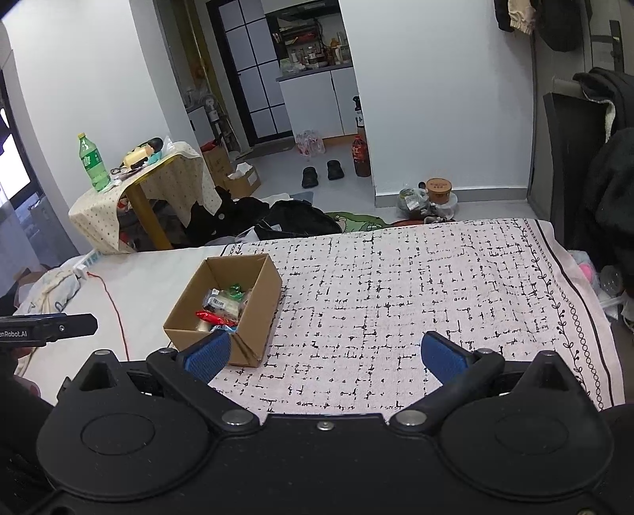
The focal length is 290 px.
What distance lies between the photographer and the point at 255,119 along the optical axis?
122.67 inches

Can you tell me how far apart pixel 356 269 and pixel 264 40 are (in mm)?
3085

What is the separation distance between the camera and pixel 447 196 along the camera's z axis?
4.609ft

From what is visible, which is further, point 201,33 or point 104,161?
point 201,33

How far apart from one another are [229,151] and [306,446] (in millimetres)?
3596

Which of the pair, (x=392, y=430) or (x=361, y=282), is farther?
(x=361, y=282)

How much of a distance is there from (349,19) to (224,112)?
2.386 m

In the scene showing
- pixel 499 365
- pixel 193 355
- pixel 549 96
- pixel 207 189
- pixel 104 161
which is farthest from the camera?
pixel 104 161

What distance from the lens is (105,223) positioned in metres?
0.784

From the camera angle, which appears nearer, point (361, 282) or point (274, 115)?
point (361, 282)

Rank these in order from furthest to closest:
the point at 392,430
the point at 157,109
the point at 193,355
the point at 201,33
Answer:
the point at 201,33 > the point at 157,109 > the point at 193,355 > the point at 392,430

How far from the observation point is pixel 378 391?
394 millimetres

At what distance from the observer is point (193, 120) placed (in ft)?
8.252

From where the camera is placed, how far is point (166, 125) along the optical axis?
149.9cm

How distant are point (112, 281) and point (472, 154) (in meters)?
1.738

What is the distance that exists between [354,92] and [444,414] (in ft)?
8.992

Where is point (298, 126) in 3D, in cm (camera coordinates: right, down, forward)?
(-25.4, -128.8, 261.5)

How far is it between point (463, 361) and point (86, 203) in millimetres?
1179

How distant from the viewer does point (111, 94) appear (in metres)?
1.292

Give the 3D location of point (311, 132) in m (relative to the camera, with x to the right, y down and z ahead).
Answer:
(-0.125, -1.160, 2.488)

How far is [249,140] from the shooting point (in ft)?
10.755

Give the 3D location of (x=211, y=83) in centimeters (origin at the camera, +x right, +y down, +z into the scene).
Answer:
(-130.2, -203.0, 276.6)

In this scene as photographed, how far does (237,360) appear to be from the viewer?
460 mm
